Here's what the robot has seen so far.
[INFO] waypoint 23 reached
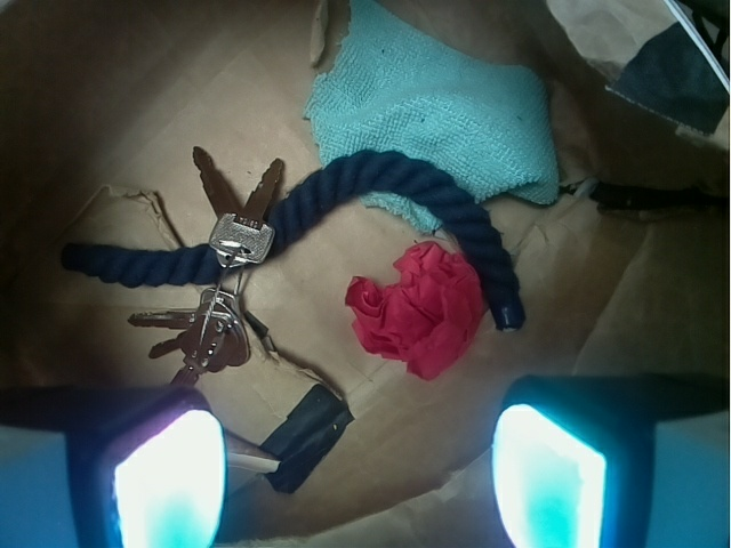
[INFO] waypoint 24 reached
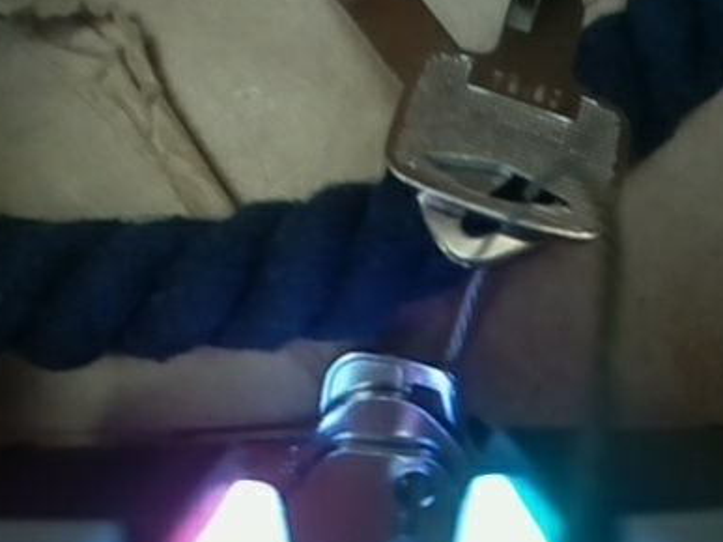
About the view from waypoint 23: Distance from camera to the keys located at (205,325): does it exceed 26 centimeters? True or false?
False
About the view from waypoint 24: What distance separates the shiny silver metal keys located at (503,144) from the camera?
Approximately 6.4 centimeters
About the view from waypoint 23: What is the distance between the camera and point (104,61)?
Approximately 14.7 centimeters
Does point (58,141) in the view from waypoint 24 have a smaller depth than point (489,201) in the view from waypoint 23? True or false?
True
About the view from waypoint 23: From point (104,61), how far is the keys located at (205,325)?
Approximately 12.1 centimeters
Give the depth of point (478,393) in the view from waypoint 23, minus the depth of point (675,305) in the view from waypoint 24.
8.1 centimeters
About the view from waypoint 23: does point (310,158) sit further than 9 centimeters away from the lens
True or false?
True
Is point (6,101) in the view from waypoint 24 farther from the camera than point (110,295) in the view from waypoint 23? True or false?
False
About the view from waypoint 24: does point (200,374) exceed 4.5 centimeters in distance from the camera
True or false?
True
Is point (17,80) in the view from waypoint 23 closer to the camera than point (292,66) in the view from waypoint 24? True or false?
False
